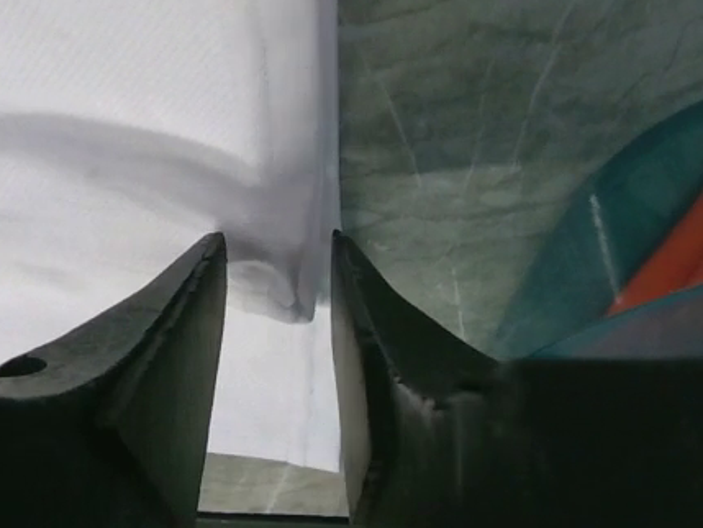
- the white cloth seen at column 51, row 66 fingertip range: 65 mm
